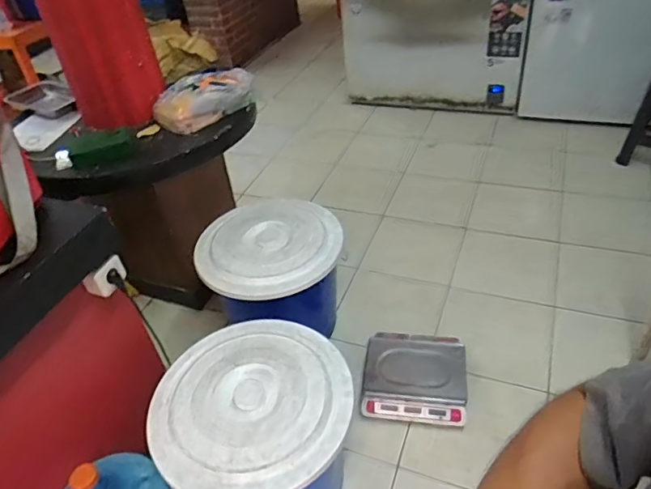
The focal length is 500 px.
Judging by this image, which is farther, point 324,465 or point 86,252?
point 86,252

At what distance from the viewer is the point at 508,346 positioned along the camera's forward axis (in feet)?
6.44

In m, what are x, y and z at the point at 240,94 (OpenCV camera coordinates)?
(-0.301, -0.535, 1.793)

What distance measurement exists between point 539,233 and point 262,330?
152.3 centimetres

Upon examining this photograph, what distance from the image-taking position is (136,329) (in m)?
1.30

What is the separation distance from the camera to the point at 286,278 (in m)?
1.62

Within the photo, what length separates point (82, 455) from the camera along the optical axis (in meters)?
1.22

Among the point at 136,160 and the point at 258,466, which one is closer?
the point at 258,466

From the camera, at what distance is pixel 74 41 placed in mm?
1660

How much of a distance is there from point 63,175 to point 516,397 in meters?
1.62

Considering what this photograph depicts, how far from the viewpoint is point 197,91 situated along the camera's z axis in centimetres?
174.7

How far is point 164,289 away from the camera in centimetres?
218.6

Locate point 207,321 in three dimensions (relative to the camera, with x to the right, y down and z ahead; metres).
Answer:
(-0.497, 0.326, 2.126)

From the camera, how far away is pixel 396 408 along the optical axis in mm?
1630

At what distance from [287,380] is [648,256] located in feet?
5.81

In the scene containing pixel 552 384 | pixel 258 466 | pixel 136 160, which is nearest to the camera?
pixel 258 466

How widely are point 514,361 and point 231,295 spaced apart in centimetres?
111.0

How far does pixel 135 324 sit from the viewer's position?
1.30 metres

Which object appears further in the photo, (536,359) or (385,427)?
(536,359)

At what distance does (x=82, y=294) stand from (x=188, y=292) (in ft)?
3.23

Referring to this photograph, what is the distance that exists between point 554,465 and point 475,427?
1.33m

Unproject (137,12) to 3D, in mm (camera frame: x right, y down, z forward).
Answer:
(-672, -828, 1798)

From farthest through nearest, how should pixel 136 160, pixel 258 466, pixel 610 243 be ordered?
pixel 610 243 → pixel 136 160 → pixel 258 466
